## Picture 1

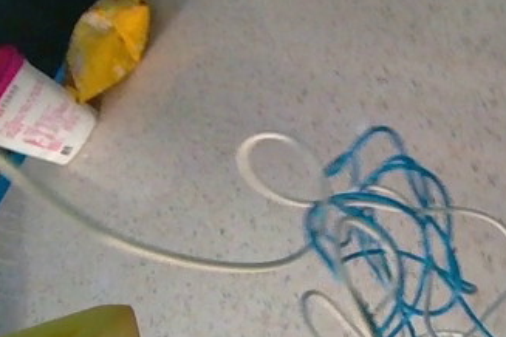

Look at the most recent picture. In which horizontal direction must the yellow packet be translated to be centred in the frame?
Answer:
right
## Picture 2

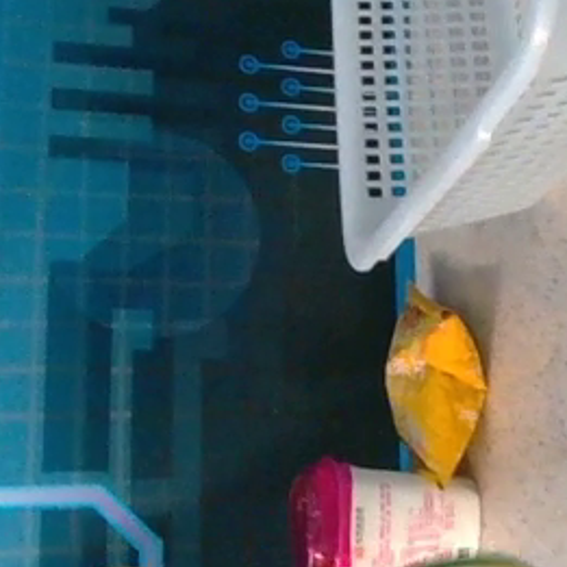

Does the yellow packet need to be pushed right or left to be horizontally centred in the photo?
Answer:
left
